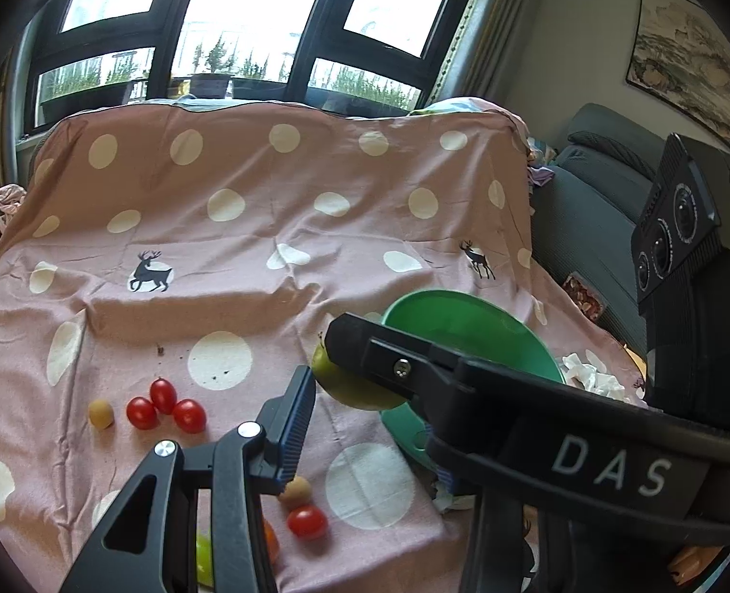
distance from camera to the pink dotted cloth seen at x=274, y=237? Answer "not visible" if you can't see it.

17.4 inches

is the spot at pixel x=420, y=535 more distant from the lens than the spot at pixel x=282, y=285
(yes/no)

no

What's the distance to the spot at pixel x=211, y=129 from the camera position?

17.3 inches

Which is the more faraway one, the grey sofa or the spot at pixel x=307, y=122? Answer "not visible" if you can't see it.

the grey sofa

